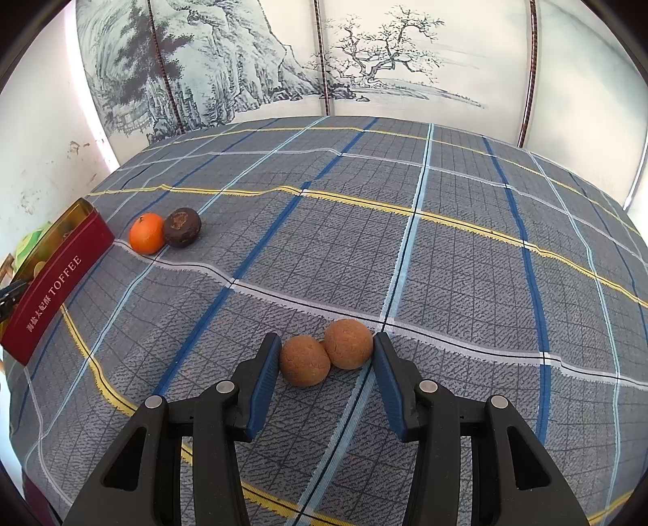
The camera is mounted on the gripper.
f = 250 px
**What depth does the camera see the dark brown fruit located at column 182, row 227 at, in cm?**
18.6 centimeters

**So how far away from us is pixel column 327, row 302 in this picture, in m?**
0.148 meters

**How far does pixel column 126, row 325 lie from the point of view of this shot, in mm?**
145 millimeters

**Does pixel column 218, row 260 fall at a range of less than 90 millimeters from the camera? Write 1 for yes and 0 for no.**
0

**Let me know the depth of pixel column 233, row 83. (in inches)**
19.7 inches

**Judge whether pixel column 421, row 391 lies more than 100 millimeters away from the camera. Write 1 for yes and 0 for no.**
0

